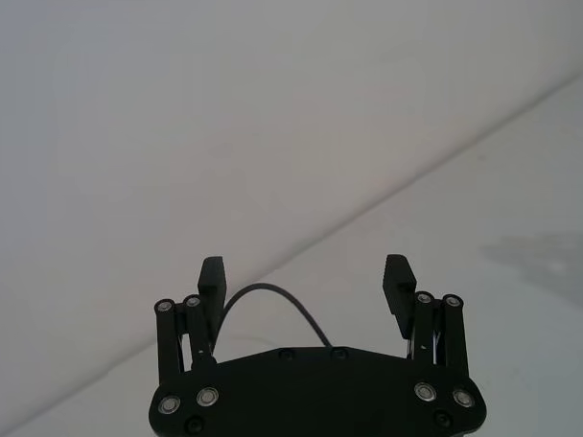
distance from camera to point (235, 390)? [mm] Approximately 101 mm.
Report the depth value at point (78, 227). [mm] Approximately 300 mm.
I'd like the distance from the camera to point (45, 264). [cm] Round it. Approximately 29 cm.
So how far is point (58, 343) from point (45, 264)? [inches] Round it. Approximately 3 in.
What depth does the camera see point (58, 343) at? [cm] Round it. Approximately 33 cm.
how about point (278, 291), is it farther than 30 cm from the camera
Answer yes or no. Yes.
